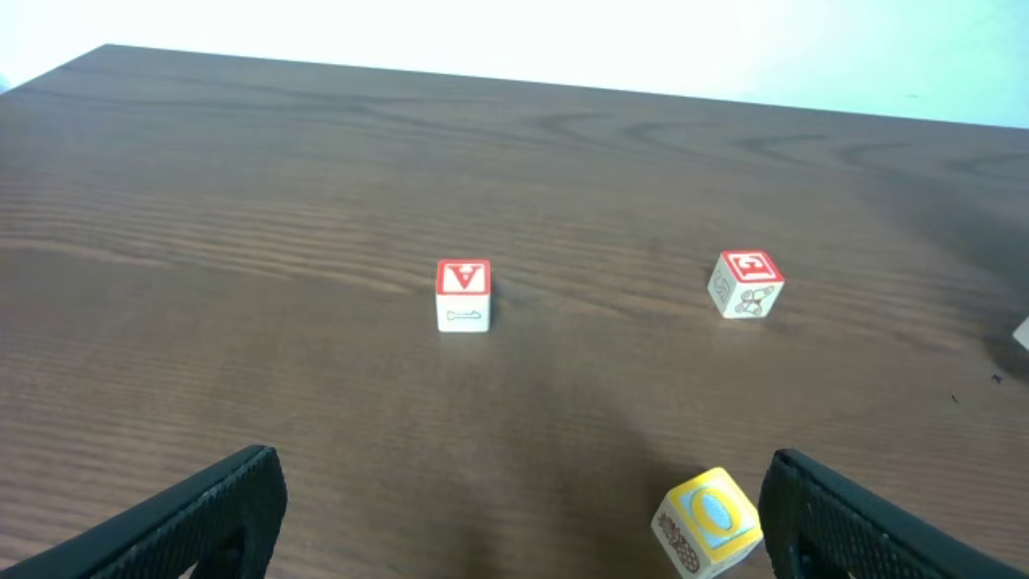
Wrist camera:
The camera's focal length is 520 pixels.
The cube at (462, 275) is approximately 0.029 metres in width.
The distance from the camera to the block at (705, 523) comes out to 0.202 metres.
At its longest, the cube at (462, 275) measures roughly 0.042 metres.
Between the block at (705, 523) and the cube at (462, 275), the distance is 0.173 metres.
